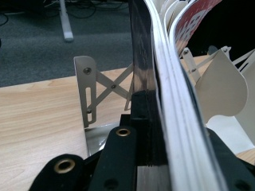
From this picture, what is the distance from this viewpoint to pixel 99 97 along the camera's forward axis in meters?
0.265

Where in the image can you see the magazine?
(174,103)

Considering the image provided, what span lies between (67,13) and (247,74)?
5.744 ft

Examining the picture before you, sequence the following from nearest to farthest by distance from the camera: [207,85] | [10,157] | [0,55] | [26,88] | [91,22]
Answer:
[10,157]
[207,85]
[26,88]
[0,55]
[91,22]

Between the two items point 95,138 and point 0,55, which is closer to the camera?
point 95,138

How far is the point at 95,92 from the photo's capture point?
24.6 cm

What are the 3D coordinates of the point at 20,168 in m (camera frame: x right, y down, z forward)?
(-0.164, 0.112, 0.271)

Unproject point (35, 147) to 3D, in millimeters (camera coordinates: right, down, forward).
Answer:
(-152, 86, 291)

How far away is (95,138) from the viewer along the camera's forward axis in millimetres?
312

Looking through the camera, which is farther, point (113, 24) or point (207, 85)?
point (113, 24)

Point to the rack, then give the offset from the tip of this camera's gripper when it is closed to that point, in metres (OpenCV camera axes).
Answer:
[245,98], offset (0.159, -0.002, 0.132)

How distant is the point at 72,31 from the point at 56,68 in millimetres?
467

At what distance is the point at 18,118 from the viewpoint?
31.8cm

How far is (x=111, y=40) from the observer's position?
5.033 ft

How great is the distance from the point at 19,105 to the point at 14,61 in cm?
109.8

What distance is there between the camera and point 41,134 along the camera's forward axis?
30.6cm

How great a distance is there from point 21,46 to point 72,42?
368mm

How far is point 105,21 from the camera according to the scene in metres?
1.702

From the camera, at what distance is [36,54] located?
1.303 m
